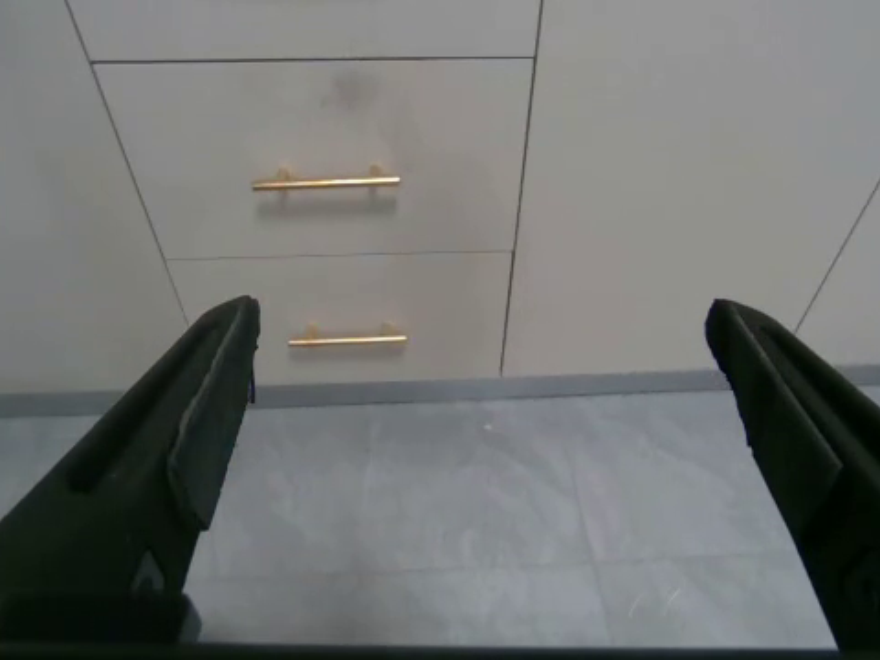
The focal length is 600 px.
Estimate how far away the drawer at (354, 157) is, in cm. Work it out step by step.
True span: about 41.6 cm
Edges: (130, 161), (521, 155)
Apparent span = sqrt((521 - 130)^2 + (161 - 155)^2) = 391 px
Distance from the camera = focal length * true span / apparent span = 600 * 41.6 / 391 = 63.8 cm
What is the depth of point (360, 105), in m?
0.608
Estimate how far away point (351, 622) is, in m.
0.751
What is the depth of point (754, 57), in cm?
60.8
